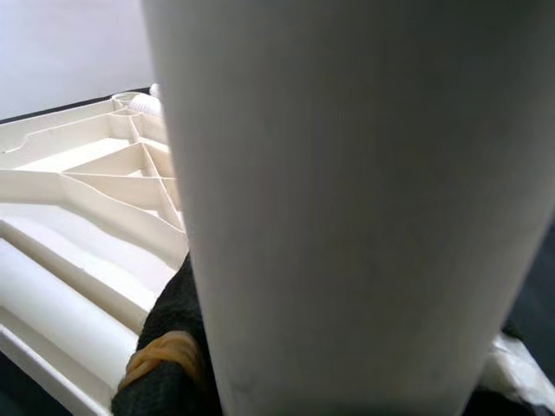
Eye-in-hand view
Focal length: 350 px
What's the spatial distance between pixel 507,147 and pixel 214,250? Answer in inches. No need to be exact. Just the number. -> 2
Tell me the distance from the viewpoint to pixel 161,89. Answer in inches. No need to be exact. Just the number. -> 2
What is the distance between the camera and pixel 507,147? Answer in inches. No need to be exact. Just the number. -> 2
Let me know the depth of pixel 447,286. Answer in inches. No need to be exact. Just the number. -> 2
